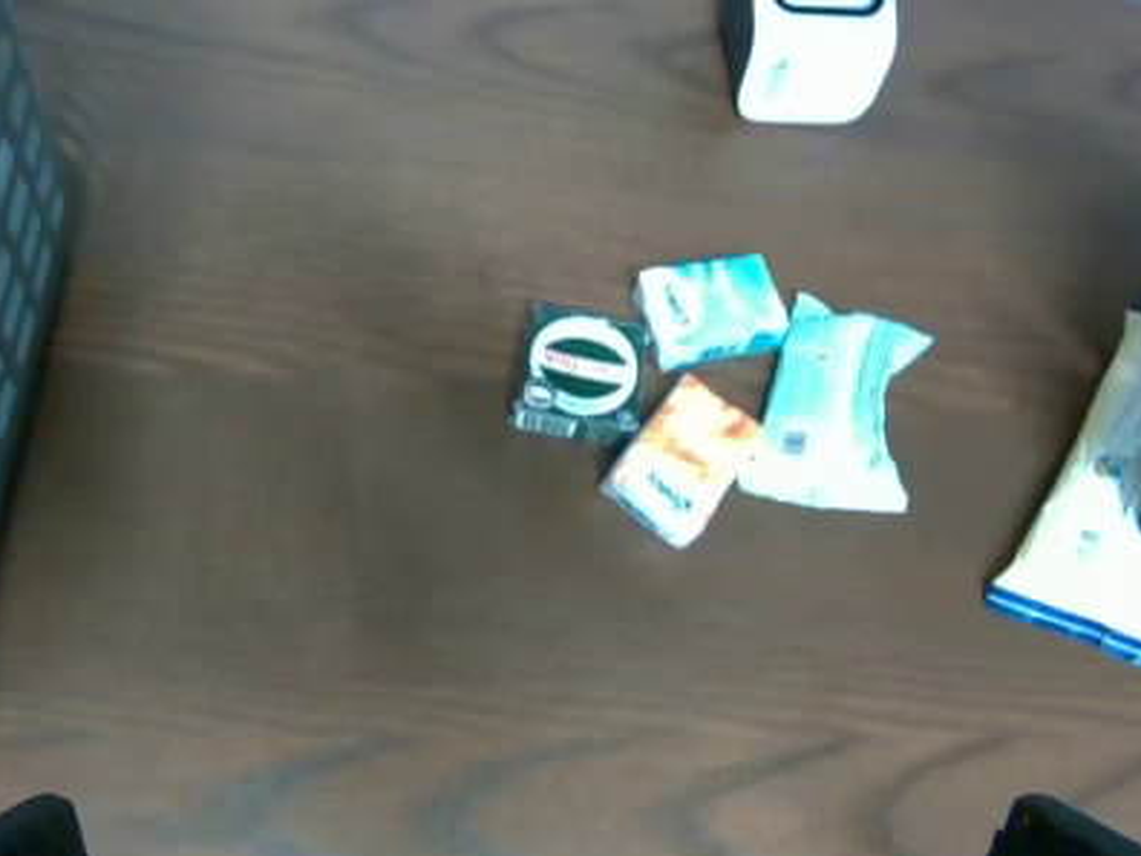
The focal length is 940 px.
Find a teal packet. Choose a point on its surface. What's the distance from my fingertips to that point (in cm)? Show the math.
Where the fingertips would meet: at (523, 851), depth ≈ 9.5 cm
Teal packet: at (713, 306), depth ≈ 49.5 cm
Forward = object depth - fingertip depth = 49.5 - 9.5 = 40.0 cm
Right of the fingertips ≈ 9.6 cm
Down from the fingertips ≈ -14.7 cm
Straight-line distance = √(forward² + right² + down²) = √(40.0² + 9.6² + (-14.7)²) = 43.7 cm
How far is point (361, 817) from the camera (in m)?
0.41
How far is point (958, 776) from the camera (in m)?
0.46
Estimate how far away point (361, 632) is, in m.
0.44
